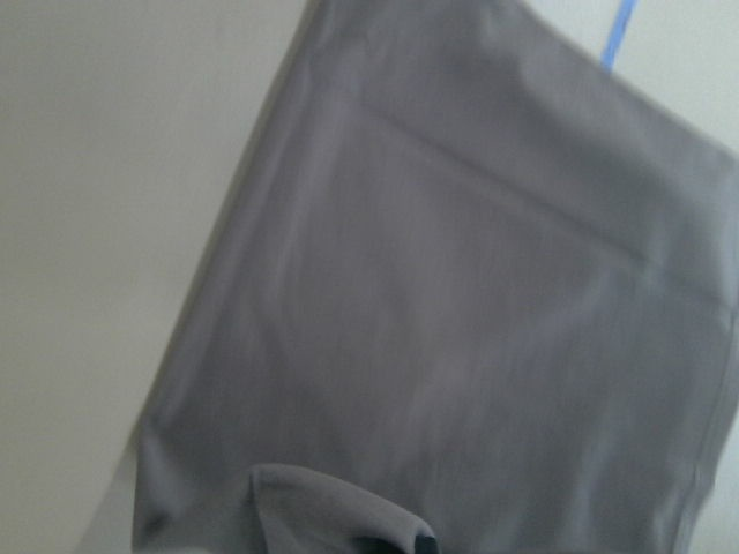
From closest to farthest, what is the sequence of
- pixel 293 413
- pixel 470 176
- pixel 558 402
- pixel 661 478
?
pixel 293 413
pixel 470 176
pixel 558 402
pixel 661 478

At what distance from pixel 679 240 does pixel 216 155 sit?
30.8 cm

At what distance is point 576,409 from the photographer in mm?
345

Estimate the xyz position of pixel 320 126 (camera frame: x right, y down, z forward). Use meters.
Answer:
(-0.027, -0.082, 0.287)

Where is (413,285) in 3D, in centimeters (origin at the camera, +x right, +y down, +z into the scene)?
(2.5, 0.3, 30.4)

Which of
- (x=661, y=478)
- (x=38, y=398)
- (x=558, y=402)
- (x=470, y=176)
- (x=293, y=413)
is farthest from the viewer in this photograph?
(x=661, y=478)

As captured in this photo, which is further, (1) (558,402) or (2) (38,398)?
(1) (558,402)

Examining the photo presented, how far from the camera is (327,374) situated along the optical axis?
0.944ft

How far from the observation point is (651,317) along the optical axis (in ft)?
1.201

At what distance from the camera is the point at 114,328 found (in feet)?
0.828

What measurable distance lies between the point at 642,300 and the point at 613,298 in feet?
0.082

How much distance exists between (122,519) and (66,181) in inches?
6.34

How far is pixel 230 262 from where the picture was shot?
27.2 cm

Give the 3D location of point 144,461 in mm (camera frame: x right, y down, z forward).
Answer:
(-108, 87, 258)

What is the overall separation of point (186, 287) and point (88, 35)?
123 mm

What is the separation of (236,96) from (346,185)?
0.072 meters

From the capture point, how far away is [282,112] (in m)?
0.278

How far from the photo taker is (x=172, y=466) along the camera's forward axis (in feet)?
0.862

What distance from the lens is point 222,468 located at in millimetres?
270

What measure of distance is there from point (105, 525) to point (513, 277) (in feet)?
0.834

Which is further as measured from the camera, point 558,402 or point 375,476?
point 558,402

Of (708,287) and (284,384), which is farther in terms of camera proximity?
(708,287)

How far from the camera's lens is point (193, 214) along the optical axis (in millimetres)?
262
